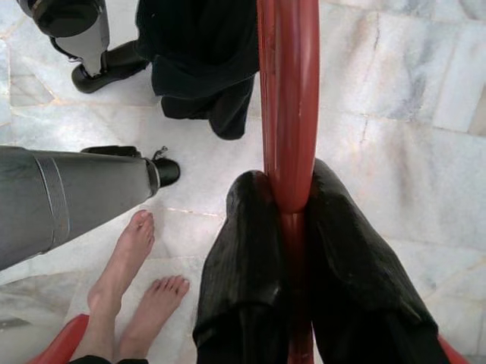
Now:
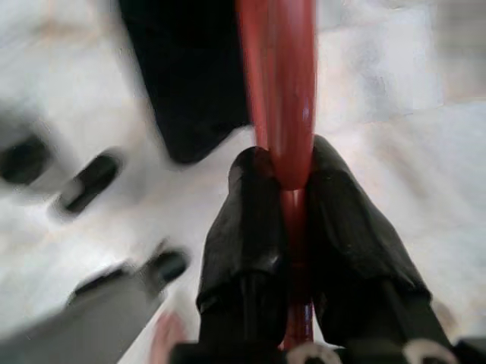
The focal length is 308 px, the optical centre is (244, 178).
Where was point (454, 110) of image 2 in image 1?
[472, 139]
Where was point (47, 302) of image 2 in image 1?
hidden
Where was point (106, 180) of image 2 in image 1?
[129, 70]
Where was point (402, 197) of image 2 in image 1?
[389, 197]
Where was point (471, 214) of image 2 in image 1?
[438, 236]
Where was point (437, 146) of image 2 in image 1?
[440, 165]
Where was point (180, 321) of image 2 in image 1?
[153, 223]
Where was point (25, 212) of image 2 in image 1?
[42, 68]
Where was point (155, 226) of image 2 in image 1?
[161, 131]
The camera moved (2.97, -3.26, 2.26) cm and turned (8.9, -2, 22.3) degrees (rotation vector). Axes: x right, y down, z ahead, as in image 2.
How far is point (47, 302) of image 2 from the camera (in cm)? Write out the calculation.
Same point in image 1: hidden, so can't triangulate
Depth by eye ≈ 66.6 cm
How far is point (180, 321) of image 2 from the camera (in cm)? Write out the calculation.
Same point in image 1: (153, 223)
Lens distortion: small
With the camera's turn undone = (153, 223) rotated by (-8.9, 2, -22.3) degrees = (195, 302)
Shift in y = 302 - 321 = -19 px
Pixels from centre = 302 - 178 = 124 px
Depth = (focal length × move down - pixels from centre × move ahead) / shift = (308 × (-3.26) - 124 × 2.26) / (-19) = (-1004.08 - 280.24) / (-19) = -1284.32 / (-19) = 67.6 cm
